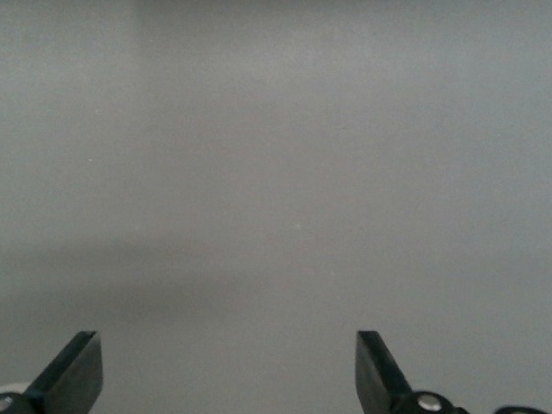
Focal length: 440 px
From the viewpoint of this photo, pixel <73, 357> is 12.8 cm away.
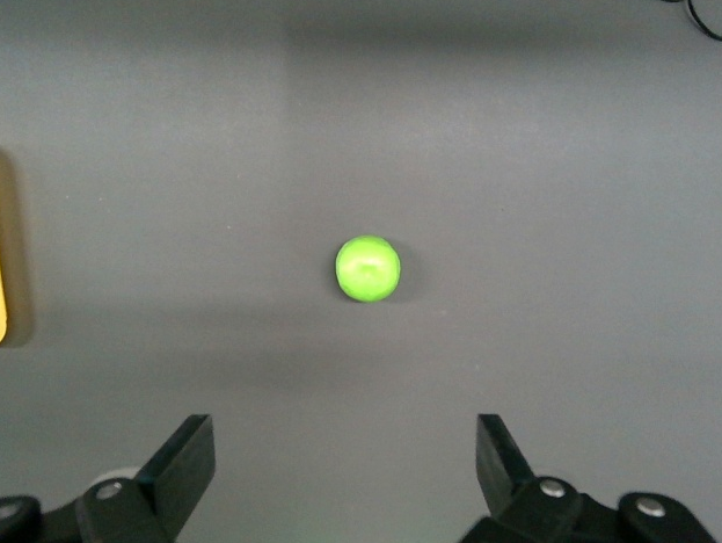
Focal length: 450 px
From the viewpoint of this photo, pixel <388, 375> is 59.6 cm away.
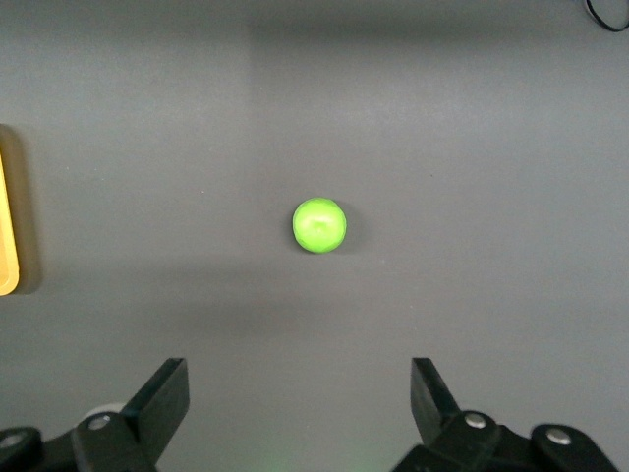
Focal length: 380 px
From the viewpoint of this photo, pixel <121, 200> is 58.1 cm away.
